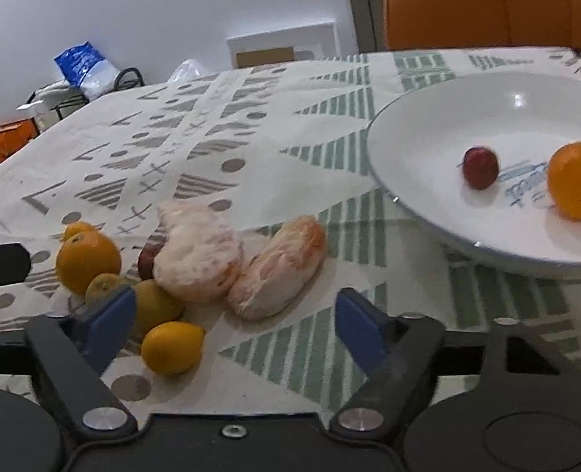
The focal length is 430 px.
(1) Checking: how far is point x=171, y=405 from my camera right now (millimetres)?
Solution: Looks like 169mm.
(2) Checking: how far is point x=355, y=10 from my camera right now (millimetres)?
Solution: Looks like 1494mm.
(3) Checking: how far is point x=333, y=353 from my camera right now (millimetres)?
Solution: Looks like 179mm.
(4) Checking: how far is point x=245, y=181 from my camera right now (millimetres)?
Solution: Looks like 300mm.
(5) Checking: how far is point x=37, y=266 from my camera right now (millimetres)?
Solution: Looks like 267mm.
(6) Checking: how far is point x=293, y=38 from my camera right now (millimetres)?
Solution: Looks like 1588mm.
